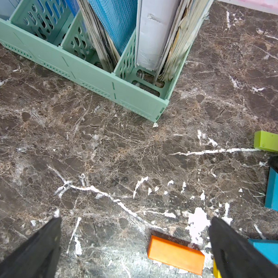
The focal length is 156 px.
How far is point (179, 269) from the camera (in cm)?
26.2
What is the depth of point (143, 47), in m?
0.246
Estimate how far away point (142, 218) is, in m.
0.269
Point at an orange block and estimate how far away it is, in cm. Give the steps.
Pixel: (175, 255)
Opposite edges: (149, 246), (203, 264)
Size in pixels = sqrt((203 - 149)**2 + (264 - 246)**2) = 57 px
Actual size ~ 9.2 cm
Depth = focal length * actual size / size in pixels = 156 * 9.2 / 57 = 25.2 cm
